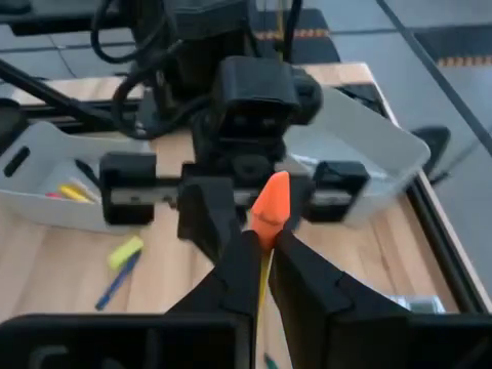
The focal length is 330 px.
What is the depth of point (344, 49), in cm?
251.3
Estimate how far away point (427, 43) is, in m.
2.55
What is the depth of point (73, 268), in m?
0.44
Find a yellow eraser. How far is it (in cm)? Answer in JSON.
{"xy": [124, 251], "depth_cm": 44.7}
